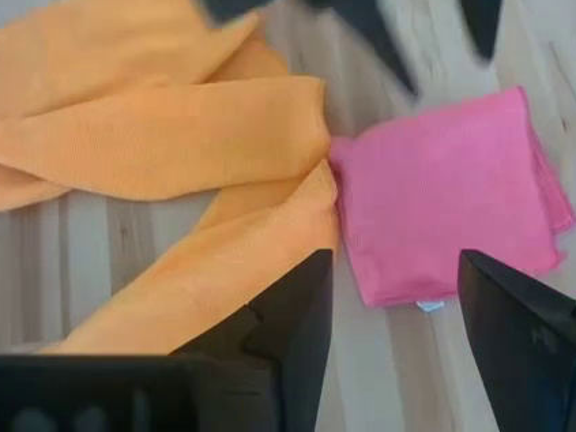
Dragging the white tag @ (429, 307) to the left in the image: away from the centre or toward the centre?
Answer:
toward the centre
If I push the orange towel @ (121, 102) from its left side, will it move toward the centre or away from the centre of the photo?
Answer:
toward the centre
Is the white tag @ (429, 307) in the direction the gripper goes when it moves left in the camera image?
Answer:
no
